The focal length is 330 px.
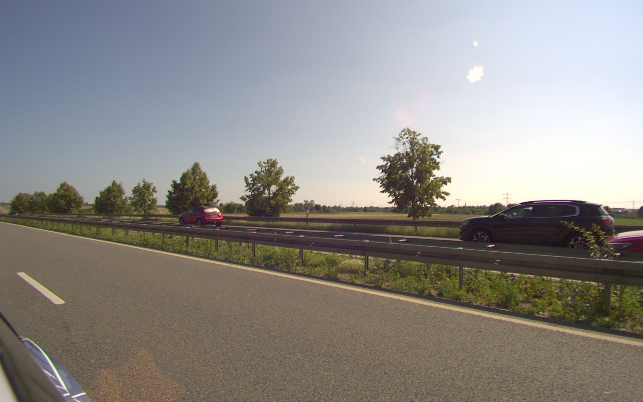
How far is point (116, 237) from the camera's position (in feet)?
56.9

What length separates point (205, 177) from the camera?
137 ft

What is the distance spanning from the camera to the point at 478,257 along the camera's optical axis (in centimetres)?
550

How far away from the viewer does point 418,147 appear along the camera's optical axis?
2217cm

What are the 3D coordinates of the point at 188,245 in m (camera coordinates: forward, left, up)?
(12.64, 4.86, -1.68)

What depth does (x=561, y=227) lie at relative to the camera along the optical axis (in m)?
10.2

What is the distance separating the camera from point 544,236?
34.3 feet

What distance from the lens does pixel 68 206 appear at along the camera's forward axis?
79.6 metres

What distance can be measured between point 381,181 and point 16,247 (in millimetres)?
19584

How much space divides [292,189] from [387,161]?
13.0m

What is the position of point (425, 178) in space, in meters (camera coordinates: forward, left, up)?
(22.30, -7.28, 1.39)

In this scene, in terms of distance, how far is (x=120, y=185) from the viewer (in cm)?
6284

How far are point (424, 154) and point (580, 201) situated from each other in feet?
33.9

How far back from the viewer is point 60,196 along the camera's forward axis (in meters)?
78.3

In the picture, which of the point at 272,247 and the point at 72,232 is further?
the point at 72,232

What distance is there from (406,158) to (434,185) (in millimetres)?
2947

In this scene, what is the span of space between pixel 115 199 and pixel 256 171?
42.5m

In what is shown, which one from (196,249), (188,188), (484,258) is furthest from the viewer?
(188,188)

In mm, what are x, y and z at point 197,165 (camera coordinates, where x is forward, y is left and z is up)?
(42614, 15228, 4289)

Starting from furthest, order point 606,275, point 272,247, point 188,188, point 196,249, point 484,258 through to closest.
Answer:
point 188,188 > point 196,249 > point 272,247 > point 484,258 > point 606,275

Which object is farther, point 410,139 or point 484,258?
point 410,139

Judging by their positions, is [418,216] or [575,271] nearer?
[575,271]

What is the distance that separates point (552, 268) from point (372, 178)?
19125 mm
